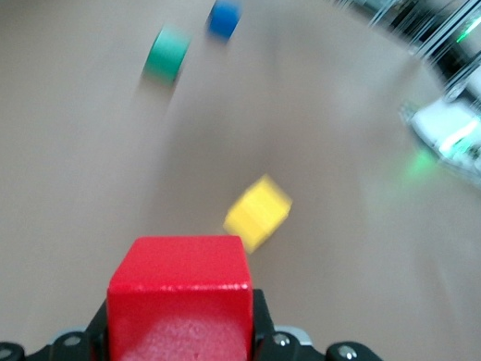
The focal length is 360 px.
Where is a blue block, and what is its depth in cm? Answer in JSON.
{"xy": [225, 16], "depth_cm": 71.0}
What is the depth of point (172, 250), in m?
0.142
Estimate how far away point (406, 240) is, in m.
0.583
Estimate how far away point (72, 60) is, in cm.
52.1
